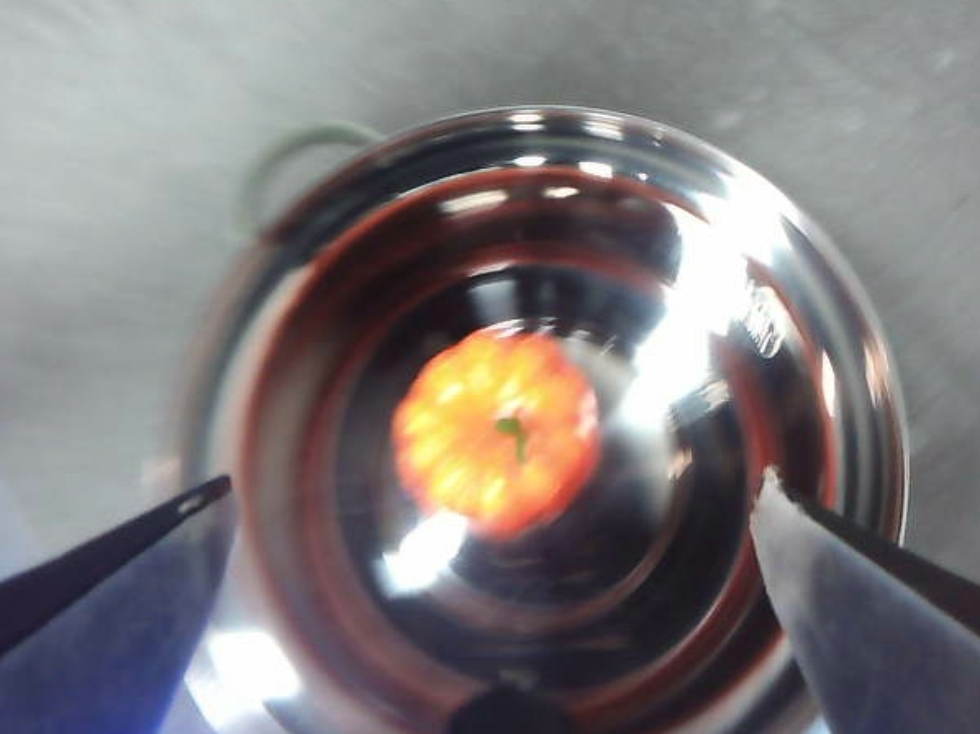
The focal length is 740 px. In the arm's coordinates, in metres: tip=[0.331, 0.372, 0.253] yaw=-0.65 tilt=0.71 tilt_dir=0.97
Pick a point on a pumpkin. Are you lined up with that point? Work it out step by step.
Pumpkin: pixel (497, 430)
Where the gripper would land if lowered straight down: (511, 566)
Offset right in the picture ≈ -0.004 m
Offset up in the picture ≈ 0.043 m
Picture right, in the arm's axes = (cos(yaw), sin(yaw)) = (cos(-0.65), sin(-0.65)) = (0.796, -0.605)
Picture up, in the arm's axes = (-sin(yaw), cos(yaw)) = (0.605, 0.796)
Move = offset right * picture right + offset up * picture up = -0.004 * (0.796, -0.605) + 0.043 * (0.605, 0.796) = (0.023, 0.037) m
Goal = tip + move = (0.331, 0.372) + (0.023, 0.037) = (0.354, 0.409) m
Distance to move = sqrt(0.023^2 + 0.037^2) = 0.044 m
Lined up (within 0.02 m)? 0.044 >= 0.02, so no
